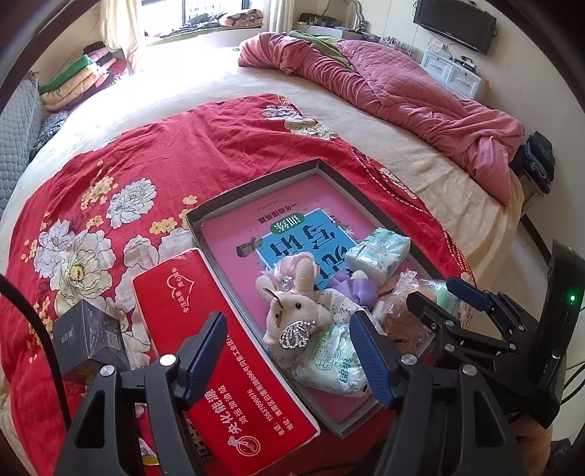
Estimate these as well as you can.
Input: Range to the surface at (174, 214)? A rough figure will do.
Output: It's about 30 centimeters away.
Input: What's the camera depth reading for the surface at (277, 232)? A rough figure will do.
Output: Maybe 29 centimeters.
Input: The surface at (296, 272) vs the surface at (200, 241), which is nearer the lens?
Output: That would be the surface at (296, 272).
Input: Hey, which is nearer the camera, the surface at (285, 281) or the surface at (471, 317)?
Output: Going with the surface at (285, 281).
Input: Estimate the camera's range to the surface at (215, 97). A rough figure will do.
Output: It's 54 centimeters away.
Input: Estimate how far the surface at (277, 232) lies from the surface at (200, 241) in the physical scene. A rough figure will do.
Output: Approximately 10 centimeters.
